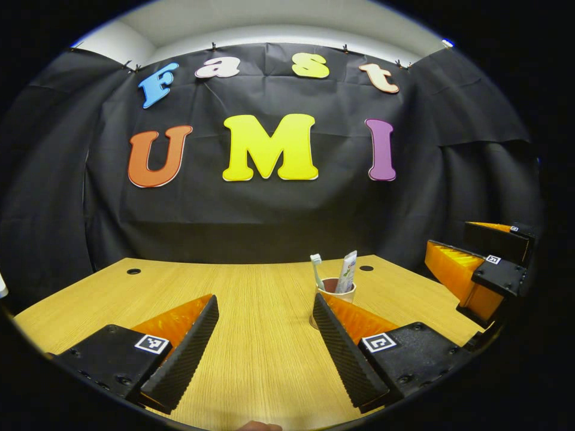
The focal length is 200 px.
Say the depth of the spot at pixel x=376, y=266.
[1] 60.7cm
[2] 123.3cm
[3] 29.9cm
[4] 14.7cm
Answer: 1
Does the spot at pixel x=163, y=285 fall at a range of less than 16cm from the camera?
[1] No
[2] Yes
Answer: 1
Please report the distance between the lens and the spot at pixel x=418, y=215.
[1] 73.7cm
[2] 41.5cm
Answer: 1
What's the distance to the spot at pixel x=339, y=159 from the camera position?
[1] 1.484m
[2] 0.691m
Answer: 2
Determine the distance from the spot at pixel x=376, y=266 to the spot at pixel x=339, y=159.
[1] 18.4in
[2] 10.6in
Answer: 1
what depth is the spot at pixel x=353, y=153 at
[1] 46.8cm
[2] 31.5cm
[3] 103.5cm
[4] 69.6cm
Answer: 4
